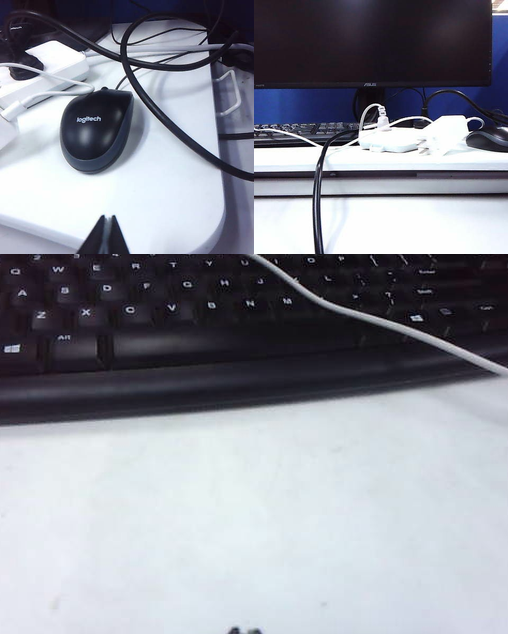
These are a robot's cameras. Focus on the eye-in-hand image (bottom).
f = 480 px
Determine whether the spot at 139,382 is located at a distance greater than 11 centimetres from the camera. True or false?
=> true
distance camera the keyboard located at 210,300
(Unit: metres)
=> Somewhere near 0.240 metres.
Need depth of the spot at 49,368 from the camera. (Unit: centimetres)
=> Close to 21.2 centimetres.
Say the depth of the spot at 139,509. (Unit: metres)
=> I'd estimate 0.183 metres.
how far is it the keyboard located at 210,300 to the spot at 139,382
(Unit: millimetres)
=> They're about 59 millimetres apart.
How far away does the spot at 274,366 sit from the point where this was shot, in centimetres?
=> Somewhere near 22.1 centimetres.
